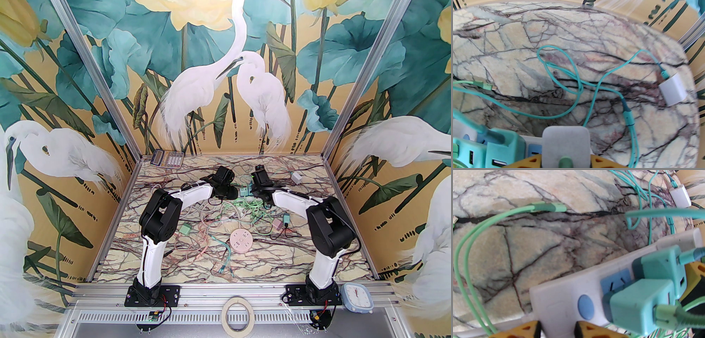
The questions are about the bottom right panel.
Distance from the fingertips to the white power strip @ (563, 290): 2.5 centimeters.
